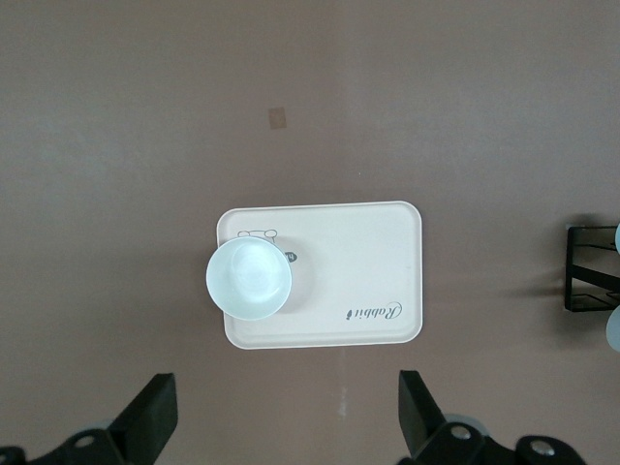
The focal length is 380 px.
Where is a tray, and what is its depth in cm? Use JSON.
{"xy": [354, 254], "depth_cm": 57.2}
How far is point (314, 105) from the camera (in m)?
0.546
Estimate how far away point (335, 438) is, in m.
0.613
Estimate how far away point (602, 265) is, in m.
0.569
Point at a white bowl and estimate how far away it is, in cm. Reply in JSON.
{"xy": [248, 270], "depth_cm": 56.2}
